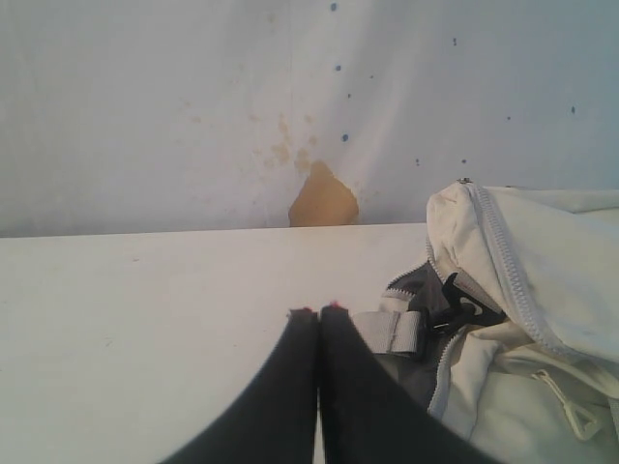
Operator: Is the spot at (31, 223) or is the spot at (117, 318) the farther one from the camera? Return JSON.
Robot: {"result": "spot at (31, 223)"}
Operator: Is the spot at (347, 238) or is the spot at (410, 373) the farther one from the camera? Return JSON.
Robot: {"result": "spot at (347, 238)"}
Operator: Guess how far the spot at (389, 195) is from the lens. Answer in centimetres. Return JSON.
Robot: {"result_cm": 77.9}
